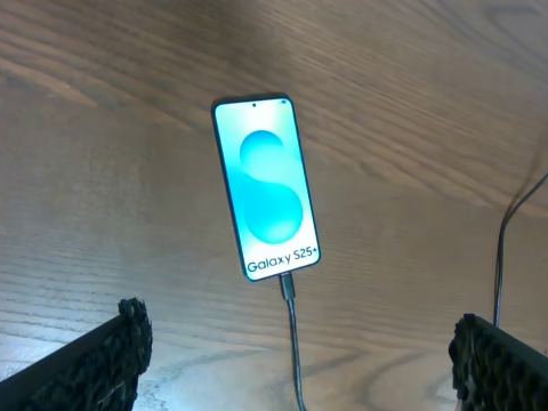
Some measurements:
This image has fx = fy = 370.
sideways offset of the phone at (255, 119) from fingertips (cm; use signs: + is left): 4.1
gripper advance to level with the phone (cm): 25.4
